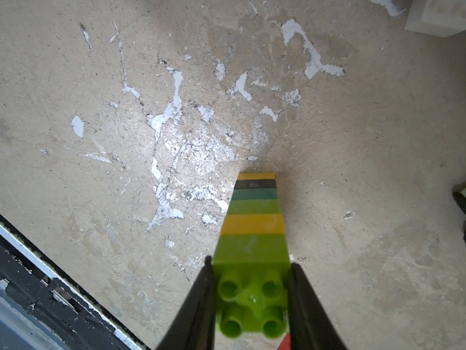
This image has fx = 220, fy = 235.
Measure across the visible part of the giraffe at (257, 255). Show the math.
True size: about 3.1 cm
Opposite edges: (213, 255), (288, 255)
Size in pixels = 288 - 213 = 75 px
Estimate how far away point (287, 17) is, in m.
0.175
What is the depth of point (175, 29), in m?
0.181
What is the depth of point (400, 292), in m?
0.216
